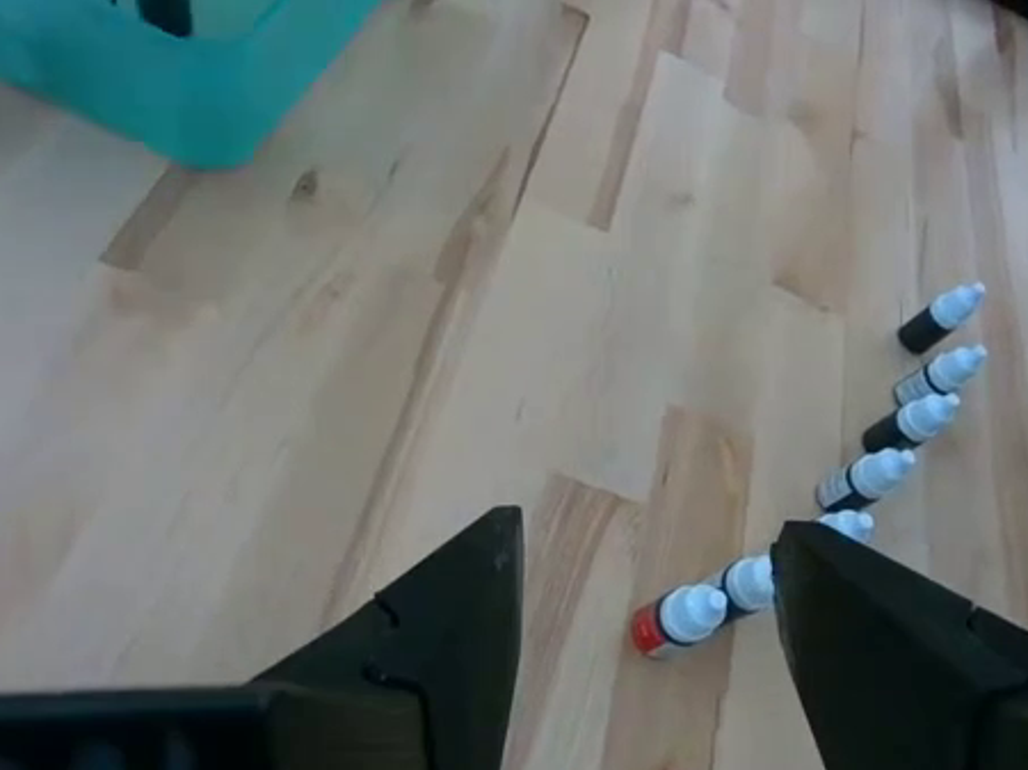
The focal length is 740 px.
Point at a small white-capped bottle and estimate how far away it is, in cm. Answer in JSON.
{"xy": [860, 483], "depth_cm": 29.9}
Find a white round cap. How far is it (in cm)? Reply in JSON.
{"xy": [691, 613], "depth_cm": 23.7}
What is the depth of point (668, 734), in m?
0.25
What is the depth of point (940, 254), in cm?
43.3
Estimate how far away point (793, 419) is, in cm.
33.6
